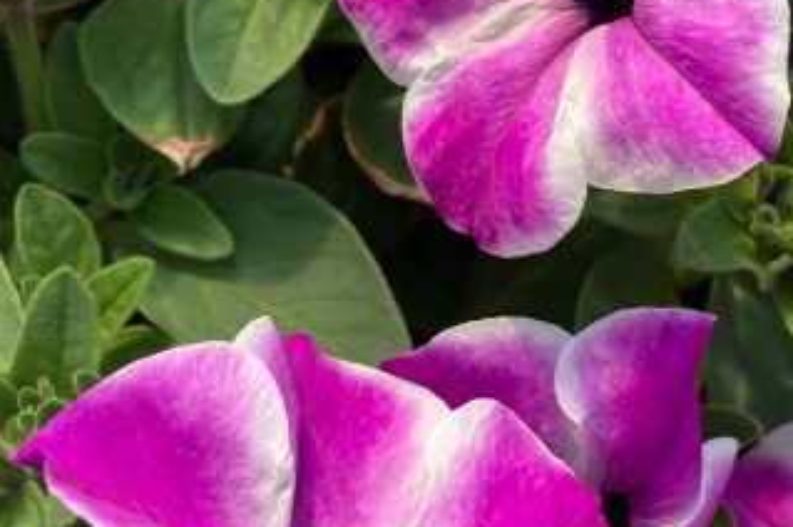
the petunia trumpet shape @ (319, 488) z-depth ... 0.314 m.
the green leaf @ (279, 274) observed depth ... 0.363 m.
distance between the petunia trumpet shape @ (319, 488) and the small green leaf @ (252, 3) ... 0.073 m.
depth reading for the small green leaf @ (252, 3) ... 0.359 m.
